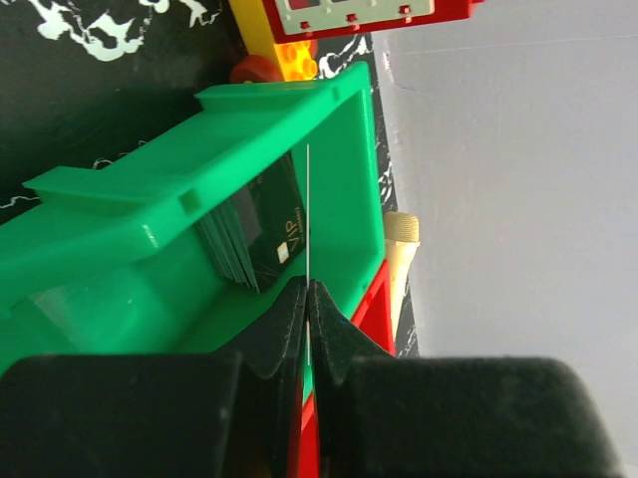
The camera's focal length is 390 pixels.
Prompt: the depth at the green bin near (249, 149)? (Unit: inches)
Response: 4.7

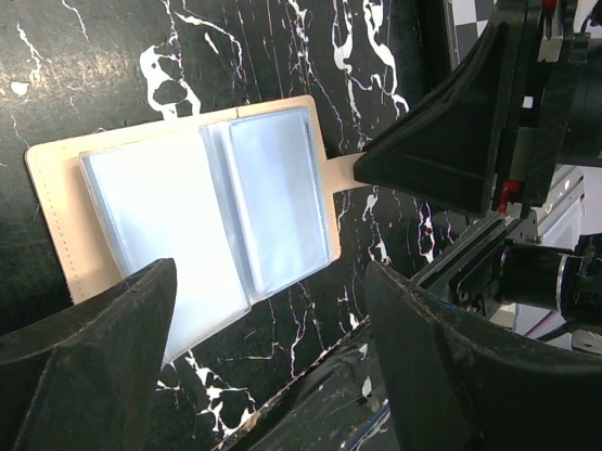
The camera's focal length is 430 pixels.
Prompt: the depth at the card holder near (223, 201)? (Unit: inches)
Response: 8.2

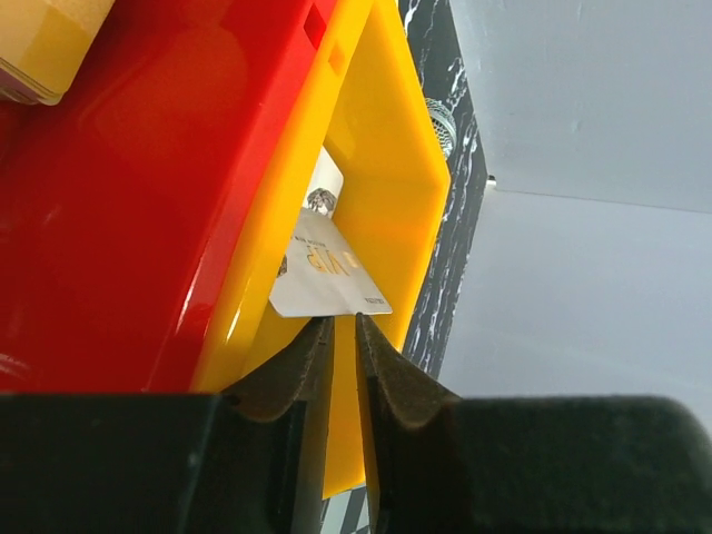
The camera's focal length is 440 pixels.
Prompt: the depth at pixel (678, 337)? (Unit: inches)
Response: 21.7

